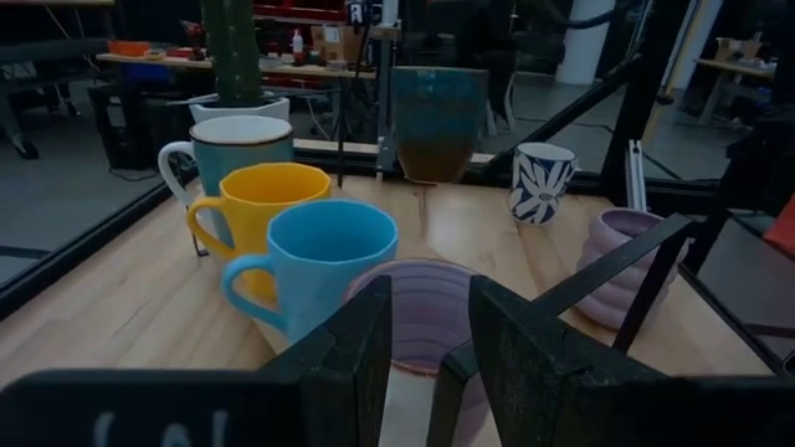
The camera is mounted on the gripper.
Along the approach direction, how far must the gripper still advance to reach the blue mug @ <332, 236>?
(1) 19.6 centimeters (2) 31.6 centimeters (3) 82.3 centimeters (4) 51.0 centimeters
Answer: (1)
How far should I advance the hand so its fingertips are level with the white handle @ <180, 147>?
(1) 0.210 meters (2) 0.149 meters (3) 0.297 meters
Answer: (3)
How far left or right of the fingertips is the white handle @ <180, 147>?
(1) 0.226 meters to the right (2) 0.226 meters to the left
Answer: (2)
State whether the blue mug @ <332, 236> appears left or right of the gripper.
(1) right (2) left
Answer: (2)
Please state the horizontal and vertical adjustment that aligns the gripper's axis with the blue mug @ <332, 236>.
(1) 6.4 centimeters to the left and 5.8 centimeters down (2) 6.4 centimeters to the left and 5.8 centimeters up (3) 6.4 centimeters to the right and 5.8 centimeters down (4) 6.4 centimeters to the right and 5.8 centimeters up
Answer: (1)
